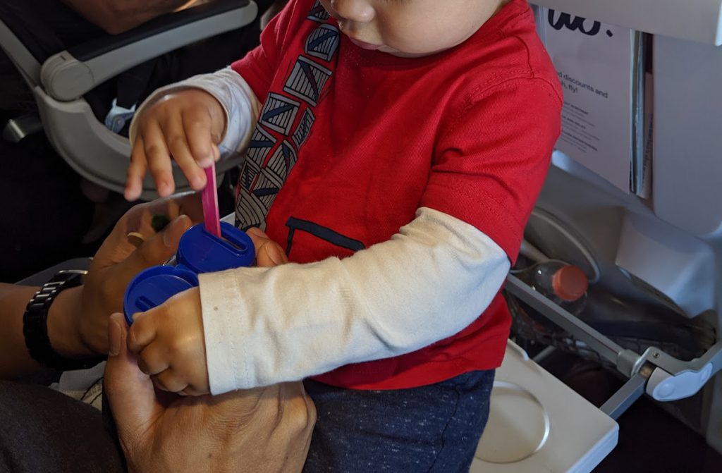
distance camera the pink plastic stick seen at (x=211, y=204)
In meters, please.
~0.604 meters
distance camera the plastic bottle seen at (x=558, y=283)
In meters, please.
~0.924 meters
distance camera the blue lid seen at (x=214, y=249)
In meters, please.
~0.600 meters
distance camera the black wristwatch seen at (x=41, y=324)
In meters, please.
~0.740 meters
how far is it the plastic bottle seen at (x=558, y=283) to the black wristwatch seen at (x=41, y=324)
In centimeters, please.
~42.3 centimeters
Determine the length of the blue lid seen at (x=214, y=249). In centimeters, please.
~4.1 centimeters
